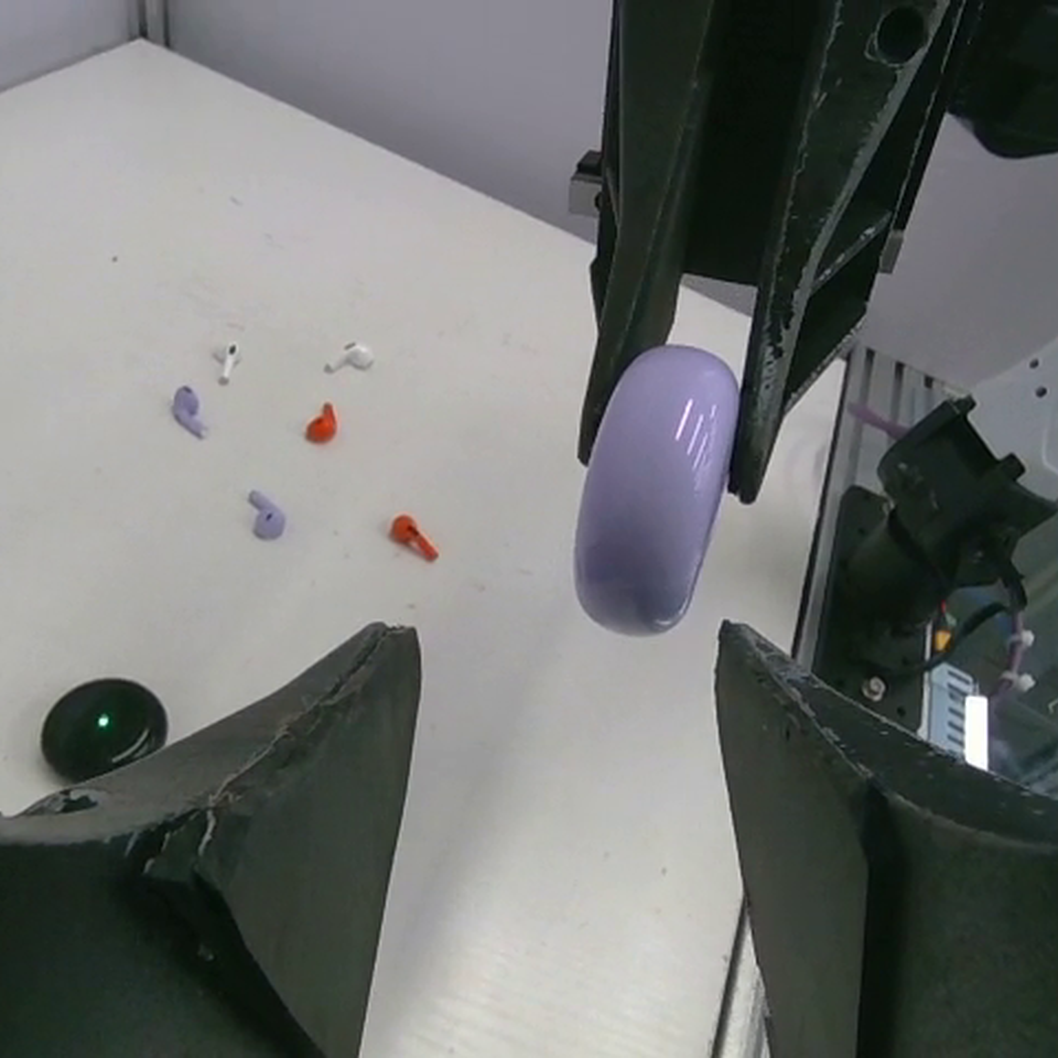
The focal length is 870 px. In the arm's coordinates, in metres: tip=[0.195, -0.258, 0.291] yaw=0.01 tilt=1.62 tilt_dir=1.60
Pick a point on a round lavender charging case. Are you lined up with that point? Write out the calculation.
Round lavender charging case: at (657, 472)
Going straight down, the gripper lands at: (563, 642)
Error right in the picture ≈ 0.003 m
Error up in the picture ≈ 0.004 m
Picture right, in the arm's axes = (cos(yaw), sin(yaw)) = (cos(0.01), sin(0.01)) = (1.000, 0.010)
Picture up, in the arm's axes = (-sin(yaw), cos(yaw)) = (-0.010, 1.000)
Move = error right * picture right + error up * picture up = 0.003 * (1.000, 0.010) + 0.004 * (-0.010, 1.000) = (0.003, 0.004) m
New position = tip + move = (0.195, -0.258) + (0.003, 0.004) = (0.198, -0.254) m
Distance to move = sqrt(0.003^2 + 0.004^2) = 0.005 m
Lined up (within 0.02 m)? 0.005 < 0.02, so yes
